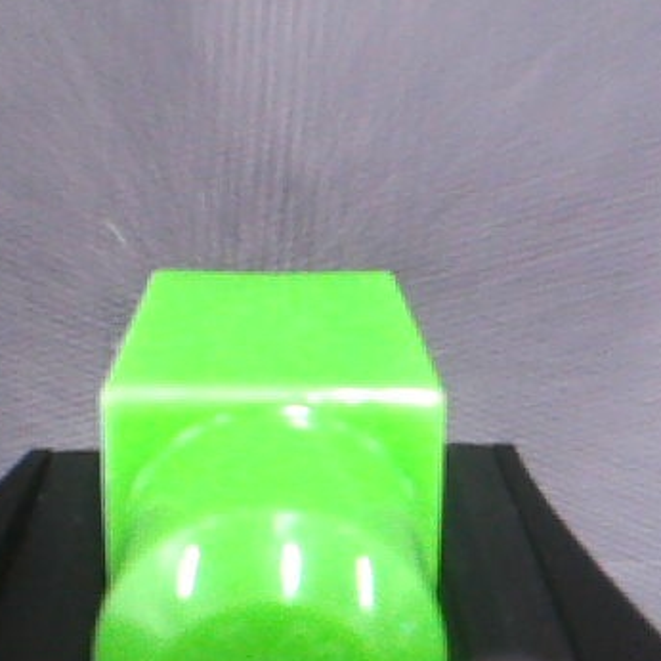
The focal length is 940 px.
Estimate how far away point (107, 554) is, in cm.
8.8
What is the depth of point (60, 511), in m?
0.098
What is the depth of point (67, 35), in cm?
15.4
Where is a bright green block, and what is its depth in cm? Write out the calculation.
Pixel: (274, 400)
Endpoints: (106, 507), (440, 507)
Span in pixels = 440 - 106 = 334 px
Real span: about 3.2 cm
Depth = focal length * real span / span in pixels = 940 * 3.2 / 334 = 9.0 cm
